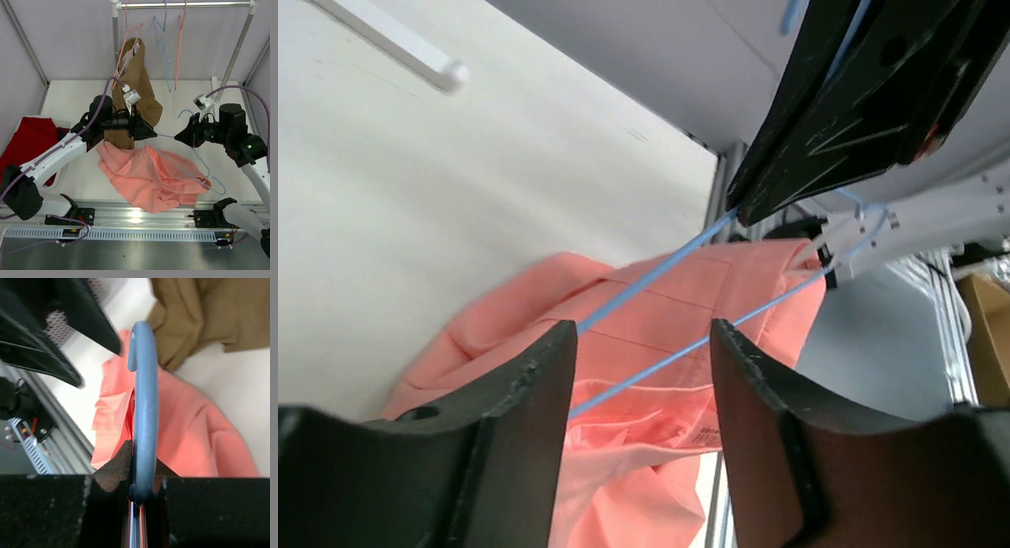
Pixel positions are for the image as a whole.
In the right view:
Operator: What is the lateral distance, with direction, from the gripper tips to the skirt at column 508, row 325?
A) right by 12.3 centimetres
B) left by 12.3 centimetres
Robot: B
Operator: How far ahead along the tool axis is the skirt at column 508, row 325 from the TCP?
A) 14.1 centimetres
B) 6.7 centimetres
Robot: A
